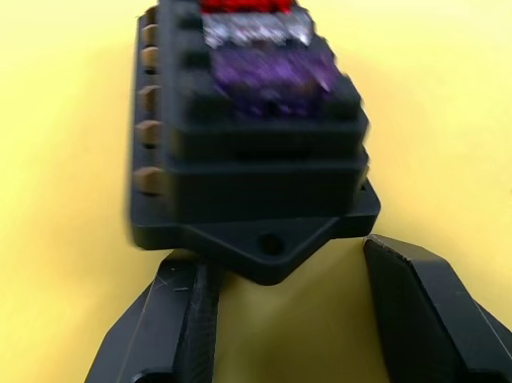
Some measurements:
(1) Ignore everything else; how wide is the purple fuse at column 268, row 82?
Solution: 22 mm
